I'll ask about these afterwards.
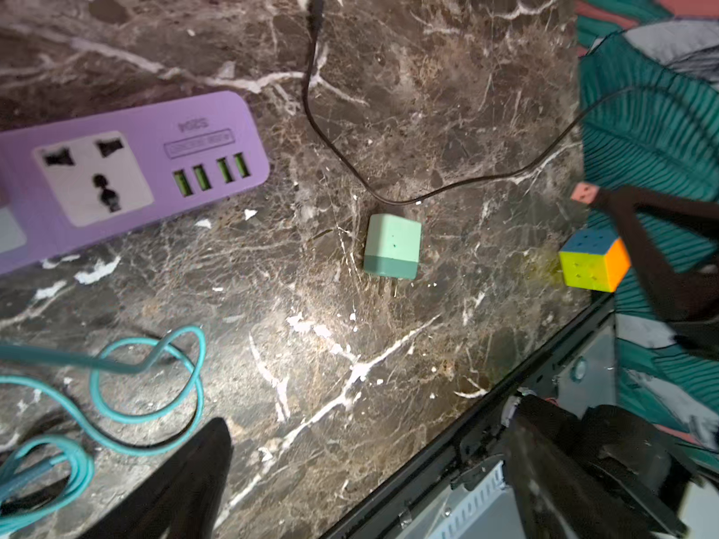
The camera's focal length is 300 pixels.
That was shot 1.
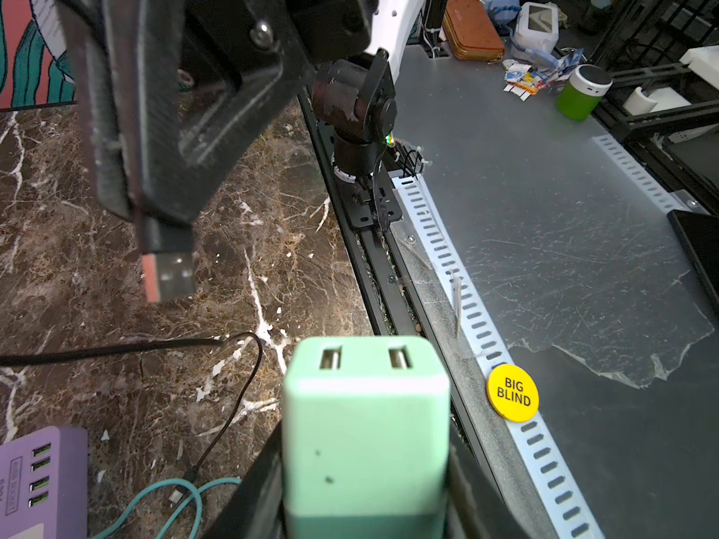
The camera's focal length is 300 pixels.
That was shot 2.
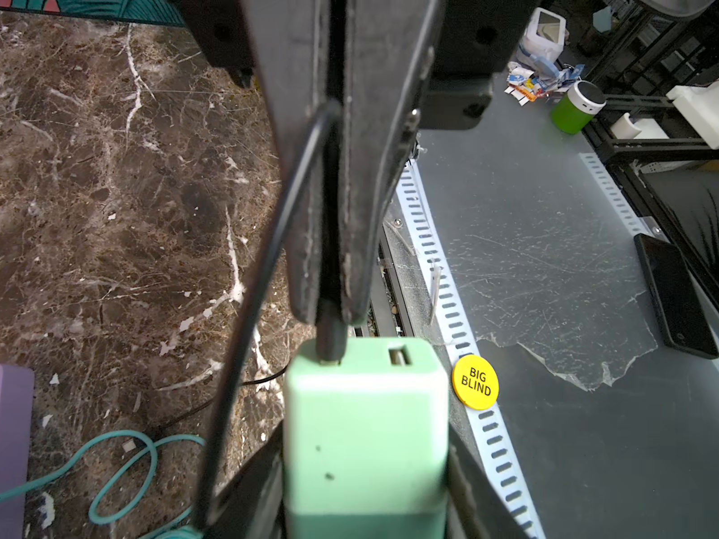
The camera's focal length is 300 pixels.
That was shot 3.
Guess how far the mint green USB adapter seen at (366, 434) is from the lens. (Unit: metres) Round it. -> Around 0.07 metres.
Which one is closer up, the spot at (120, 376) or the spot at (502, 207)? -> The spot at (120, 376).
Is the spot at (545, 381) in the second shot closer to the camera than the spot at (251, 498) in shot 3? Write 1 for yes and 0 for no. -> 0
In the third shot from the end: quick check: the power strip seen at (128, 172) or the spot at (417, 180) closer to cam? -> The power strip seen at (128, 172).
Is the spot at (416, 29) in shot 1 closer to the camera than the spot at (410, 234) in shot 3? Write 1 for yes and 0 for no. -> 1
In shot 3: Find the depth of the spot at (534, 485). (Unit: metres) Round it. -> Around 0.29 metres.
